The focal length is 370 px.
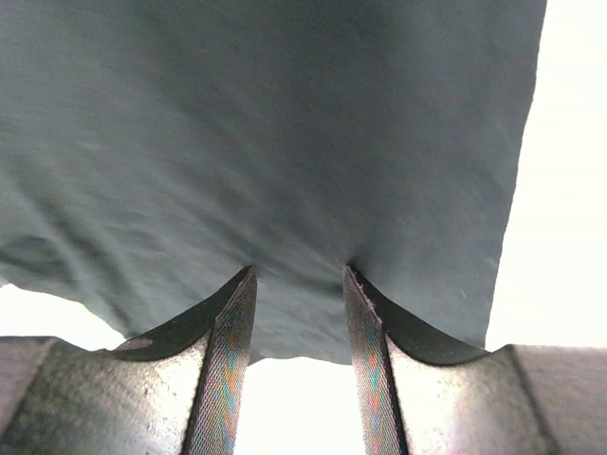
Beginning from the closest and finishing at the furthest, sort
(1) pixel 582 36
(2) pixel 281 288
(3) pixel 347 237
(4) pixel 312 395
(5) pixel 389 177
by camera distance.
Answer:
(1) pixel 582 36 → (5) pixel 389 177 → (3) pixel 347 237 → (2) pixel 281 288 → (4) pixel 312 395

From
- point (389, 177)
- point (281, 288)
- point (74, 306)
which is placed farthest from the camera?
point (74, 306)

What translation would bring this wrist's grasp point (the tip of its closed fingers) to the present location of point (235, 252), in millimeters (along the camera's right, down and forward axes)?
(-26, -7, 4)

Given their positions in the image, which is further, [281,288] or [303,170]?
[281,288]

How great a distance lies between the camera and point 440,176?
0.12m

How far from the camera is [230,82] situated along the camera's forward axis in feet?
0.34

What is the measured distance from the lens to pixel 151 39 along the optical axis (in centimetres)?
9.8

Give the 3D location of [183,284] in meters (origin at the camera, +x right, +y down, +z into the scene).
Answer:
(-0.057, 0.027, 0.173)

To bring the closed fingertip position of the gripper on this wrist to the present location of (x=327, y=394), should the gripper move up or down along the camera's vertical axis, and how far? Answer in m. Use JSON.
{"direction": "down", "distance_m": 0.091}

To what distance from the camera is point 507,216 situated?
122mm

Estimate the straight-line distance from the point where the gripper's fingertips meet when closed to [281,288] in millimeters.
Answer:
20

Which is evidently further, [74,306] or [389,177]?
[74,306]

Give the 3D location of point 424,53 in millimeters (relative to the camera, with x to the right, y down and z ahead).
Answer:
(30, -43, 91)

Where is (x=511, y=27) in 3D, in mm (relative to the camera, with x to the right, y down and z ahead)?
(48, -46, 85)

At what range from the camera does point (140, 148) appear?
12.3 cm

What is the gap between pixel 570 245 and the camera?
128 mm

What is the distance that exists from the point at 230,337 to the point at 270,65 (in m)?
0.07

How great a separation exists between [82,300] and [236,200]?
4.34 inches

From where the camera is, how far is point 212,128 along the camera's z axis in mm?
114

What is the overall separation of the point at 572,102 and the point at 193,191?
0.12 meters

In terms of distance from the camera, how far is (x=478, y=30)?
8.6 cm

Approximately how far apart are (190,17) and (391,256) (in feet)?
0.34

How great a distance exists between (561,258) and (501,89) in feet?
0.24

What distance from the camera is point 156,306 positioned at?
0.19 metres

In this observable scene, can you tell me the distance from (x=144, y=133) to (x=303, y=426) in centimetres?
24.3

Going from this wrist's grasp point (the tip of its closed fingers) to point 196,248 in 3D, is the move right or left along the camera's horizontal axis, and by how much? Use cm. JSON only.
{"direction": "left", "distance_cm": 4.2}

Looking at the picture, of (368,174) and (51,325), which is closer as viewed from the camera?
(368,174)
